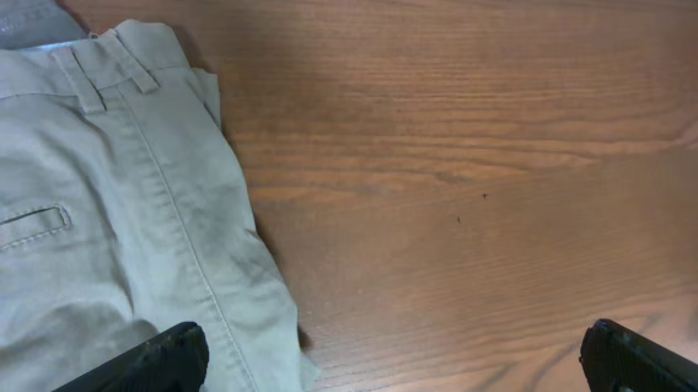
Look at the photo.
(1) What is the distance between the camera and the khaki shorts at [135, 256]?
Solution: Approximately 239 millimetres
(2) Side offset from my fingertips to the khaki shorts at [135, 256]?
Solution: Left: 157 millimetres
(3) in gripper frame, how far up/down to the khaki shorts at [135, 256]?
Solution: Down: 63 millimetres
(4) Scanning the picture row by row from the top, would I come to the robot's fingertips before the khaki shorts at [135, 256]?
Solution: No
